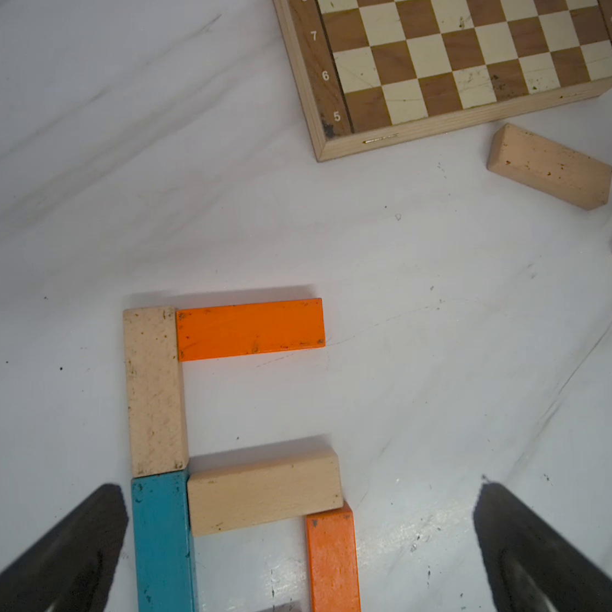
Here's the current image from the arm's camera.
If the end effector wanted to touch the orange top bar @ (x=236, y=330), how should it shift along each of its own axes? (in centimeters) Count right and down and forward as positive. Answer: -4.0, 2.9, 12.8
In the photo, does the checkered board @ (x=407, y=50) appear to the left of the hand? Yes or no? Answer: No.
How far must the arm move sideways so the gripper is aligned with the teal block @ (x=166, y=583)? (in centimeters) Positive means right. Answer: -7.5
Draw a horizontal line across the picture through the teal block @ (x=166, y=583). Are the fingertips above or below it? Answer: Above.
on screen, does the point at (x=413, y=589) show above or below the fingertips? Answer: Below.
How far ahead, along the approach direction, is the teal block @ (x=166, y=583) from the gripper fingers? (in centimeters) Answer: 5.3
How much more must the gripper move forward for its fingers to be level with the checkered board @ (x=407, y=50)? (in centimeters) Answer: 22.0
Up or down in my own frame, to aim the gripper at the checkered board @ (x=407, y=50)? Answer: up
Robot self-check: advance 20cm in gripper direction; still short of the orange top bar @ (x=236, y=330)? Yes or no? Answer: No.
